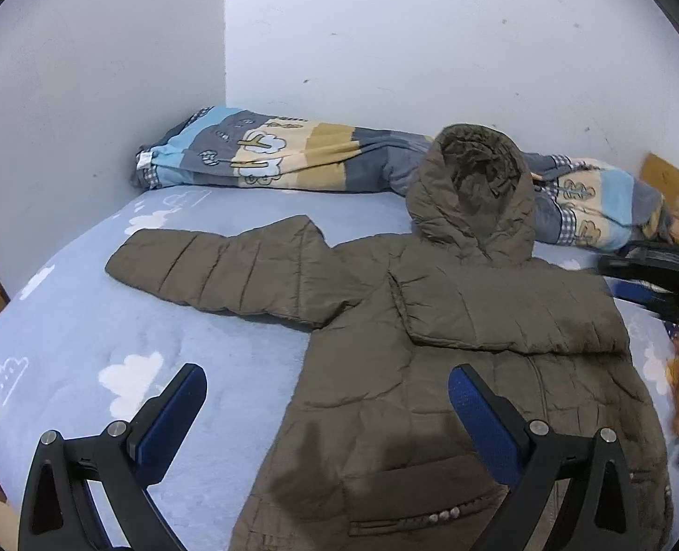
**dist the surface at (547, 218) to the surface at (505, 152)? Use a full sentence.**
The segment joining the surface at (547, 218) and the surface at (505, 152) has a length of 0.207 metres.

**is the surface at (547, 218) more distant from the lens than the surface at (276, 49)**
No

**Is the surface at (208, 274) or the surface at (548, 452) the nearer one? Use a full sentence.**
Between the surface at (548, 452) and the surface at (208, 274), the nearer to the camera turns out to be the surface at (548, 452).

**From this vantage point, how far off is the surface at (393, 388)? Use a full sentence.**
The estimated depth of the surface at (393, 388) from the camera is 0.244 metres.

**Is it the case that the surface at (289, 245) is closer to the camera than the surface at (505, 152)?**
Yes

